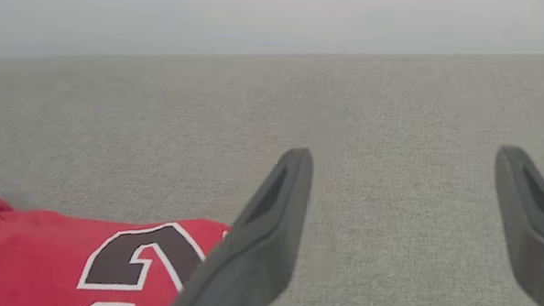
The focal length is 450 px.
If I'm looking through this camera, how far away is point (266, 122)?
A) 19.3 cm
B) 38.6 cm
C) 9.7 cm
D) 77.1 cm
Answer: B) 38.6 cm
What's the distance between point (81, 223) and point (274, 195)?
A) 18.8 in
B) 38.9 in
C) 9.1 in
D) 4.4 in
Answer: C) 9.1 in
